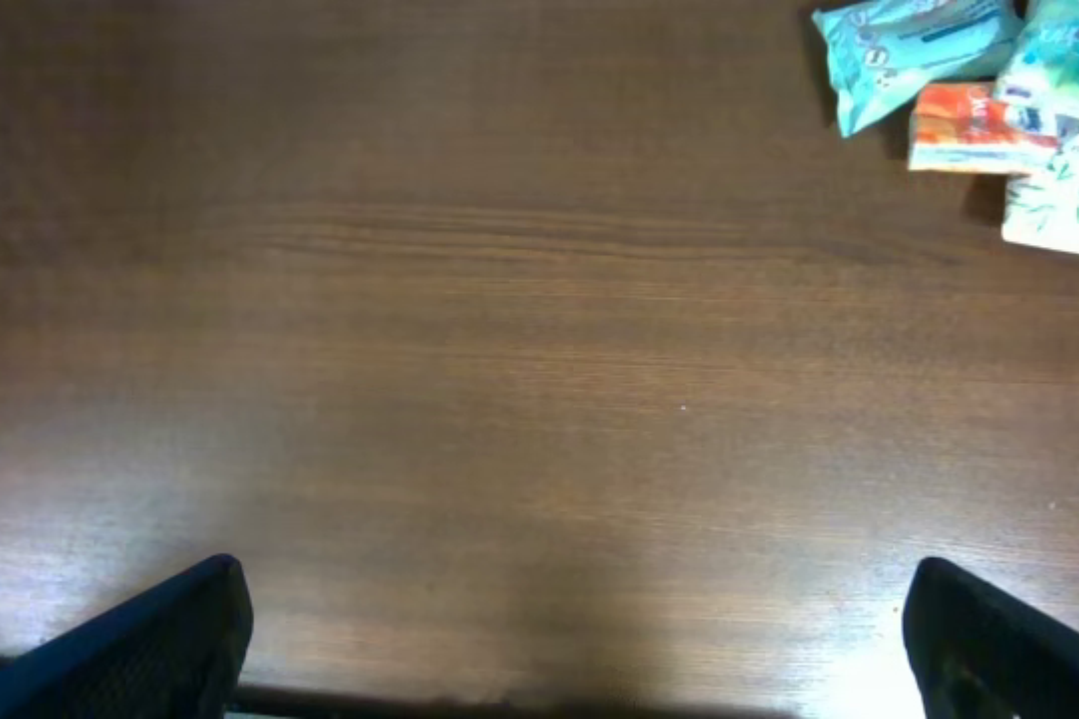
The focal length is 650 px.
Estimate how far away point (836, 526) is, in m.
0.426
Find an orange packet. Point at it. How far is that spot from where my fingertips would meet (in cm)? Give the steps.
Where the fingertips would meet: pixel (566, 595), depth ≈ 9.5 cm
Orange packet: pixel (964, 124), depth ≈ 39.2 cm
Forward = object depth - fingertip depth = 39.2 - 9.5 = 29.7 cm
Right of the fingertips ≈ 24.2 cm
Down from the fingertips ≈ -17.6 cm
Straight-line distance = sqrt(forward^2 + right^2 + down^2) = sqrt(29.7^2 + 24.2^2 + (-17.6)^2) = 42.2 cm
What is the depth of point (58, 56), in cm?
50.4
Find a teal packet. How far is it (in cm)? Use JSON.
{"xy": [912, 50], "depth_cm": 39.2}
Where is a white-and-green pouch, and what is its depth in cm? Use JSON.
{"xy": [1068, 124], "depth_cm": 37.7}
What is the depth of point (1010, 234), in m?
0.394
